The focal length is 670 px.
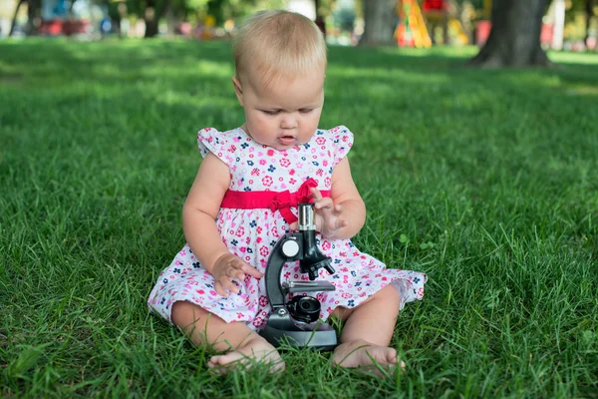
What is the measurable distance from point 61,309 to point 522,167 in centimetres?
284

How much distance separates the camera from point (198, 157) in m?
3.96

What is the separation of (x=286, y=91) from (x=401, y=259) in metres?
0.84

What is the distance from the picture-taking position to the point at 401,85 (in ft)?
25.6

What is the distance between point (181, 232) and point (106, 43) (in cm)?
1392

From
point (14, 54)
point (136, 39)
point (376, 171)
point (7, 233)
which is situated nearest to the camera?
point (7, 233)

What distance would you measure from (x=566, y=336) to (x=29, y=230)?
1.90 meters

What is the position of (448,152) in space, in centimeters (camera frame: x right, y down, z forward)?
(95, -30, 424)

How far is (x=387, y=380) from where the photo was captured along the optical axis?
159 cm

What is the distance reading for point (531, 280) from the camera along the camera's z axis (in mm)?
2119

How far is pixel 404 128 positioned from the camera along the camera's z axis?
5059 mm

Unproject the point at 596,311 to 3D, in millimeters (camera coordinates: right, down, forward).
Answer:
(884, 333, 1984)

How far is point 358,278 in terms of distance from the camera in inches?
81.4

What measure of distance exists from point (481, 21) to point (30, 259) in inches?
2004

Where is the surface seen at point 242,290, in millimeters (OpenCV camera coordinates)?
(-166, 269, 1973)

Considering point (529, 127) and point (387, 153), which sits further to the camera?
point (529, 127)

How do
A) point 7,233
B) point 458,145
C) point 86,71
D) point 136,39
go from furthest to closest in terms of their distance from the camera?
point 136,39 → point 86,71 → point 458,145 → point 7,233

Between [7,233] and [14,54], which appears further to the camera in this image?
[14,54]

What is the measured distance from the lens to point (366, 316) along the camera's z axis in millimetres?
1887

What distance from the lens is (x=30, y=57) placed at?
10.3m

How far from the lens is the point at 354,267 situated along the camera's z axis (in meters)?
2.12

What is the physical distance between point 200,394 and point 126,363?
0.75 ft
